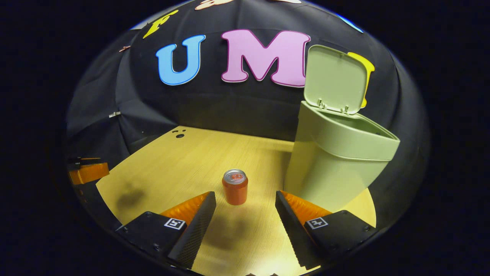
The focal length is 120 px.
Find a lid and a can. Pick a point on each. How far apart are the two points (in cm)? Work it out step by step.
Lid: pixel (332, 76), depth ~ 20.9 cm
Can: pixel (235, 180), depth ~ 26.6 cm
Gap in the image plane ~ 38.0 cm
Depth gap = 26.6 - 20.9 = 5.7 cm
Straight-line distance = sqrt(gap in the image plane**2 + depth gap**2) = sqrt(38.0**2 + 5.7**2) = 38.4 cm
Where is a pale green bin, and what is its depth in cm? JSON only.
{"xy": [344, 148], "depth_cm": 12.7}
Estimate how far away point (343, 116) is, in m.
0.260
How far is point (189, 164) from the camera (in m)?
0.462
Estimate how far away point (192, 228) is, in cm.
6.3
